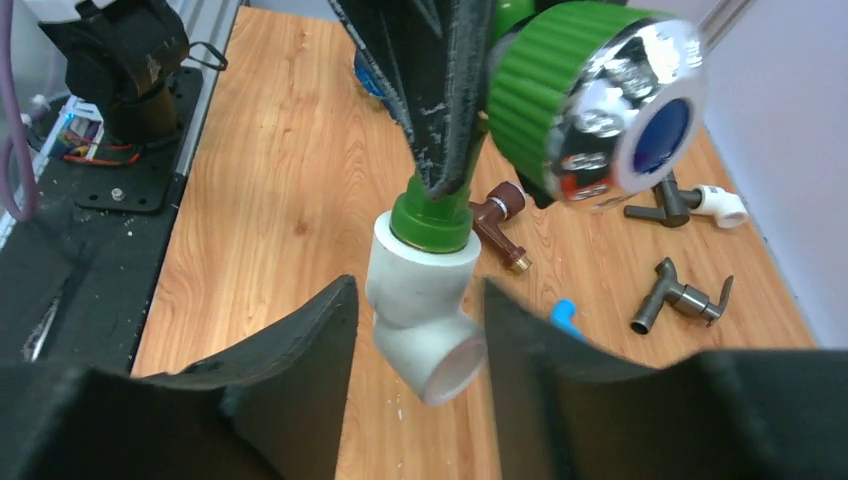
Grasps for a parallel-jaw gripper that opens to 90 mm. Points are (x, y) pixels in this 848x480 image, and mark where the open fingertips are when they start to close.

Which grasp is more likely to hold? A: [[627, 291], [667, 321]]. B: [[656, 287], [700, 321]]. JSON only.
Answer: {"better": "A", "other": "too_narrow"}

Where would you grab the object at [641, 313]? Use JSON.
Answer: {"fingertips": [[644, 278], [713, 331]]}

